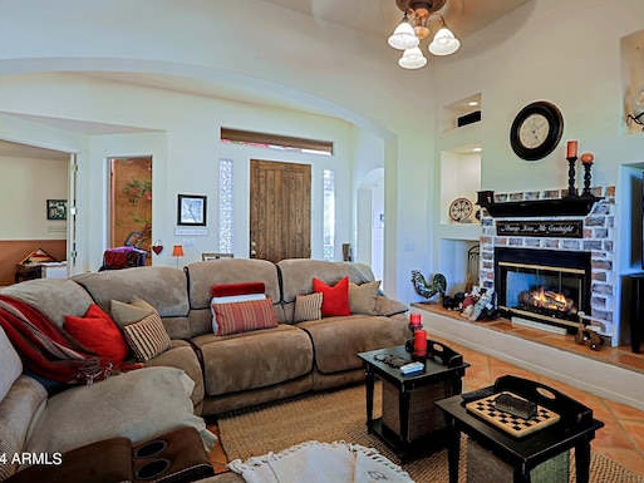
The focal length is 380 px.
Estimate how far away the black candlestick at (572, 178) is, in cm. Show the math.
Edge pixels: (571, 155), (571, 196)
Physical span across the view ≈ 38.3 cm
Span in pixels = 196 - 155 = 41 px
Distance = focal length · physical span / span in pixels = 380 · 38.3 / 41 = 355.0 cm
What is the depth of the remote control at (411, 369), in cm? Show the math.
Edge pixels: (399, 370), (424, 366)
Physical span across the view ≈ 14.8 cm
Span in pixels = √((424 - 399)² + (370 - 366)²) = 25 px
Distance = focal length · physical span / span in pixels = 380 · 14.8 / 25 = 225.0 cm
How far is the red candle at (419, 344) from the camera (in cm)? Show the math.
Edge pixels: (420, 329), (420, 357)
Physical span across the view ≈ 18.6 cm
Span in pixels = 357 - 329 = 28 px
Distance = focal length · physical span / span in pixels = 380 · 18.6 / 28 = 252.4 cm
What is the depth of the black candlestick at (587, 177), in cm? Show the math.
Edge pixels: (587, 162), (587, 196)
Physical span across the view ≈ 30.8 cm
Span in pixels = 196 - 162 = 34 px
Distance = focal length · physical span / span in pixels = 380 · 30.8 / 34 = 344.2 cm
